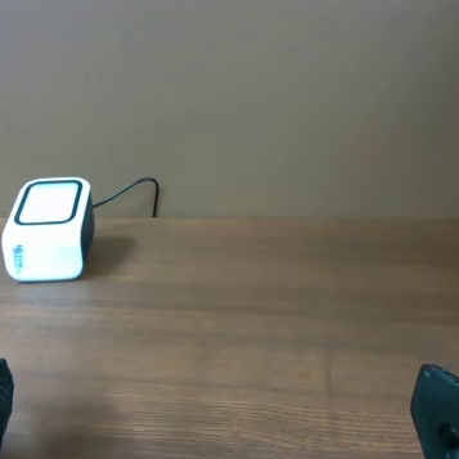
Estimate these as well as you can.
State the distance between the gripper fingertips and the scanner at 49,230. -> Roughly 0.418 metres
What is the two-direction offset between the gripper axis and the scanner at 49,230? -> Left by 0.186 metres, down by 0.124 metres
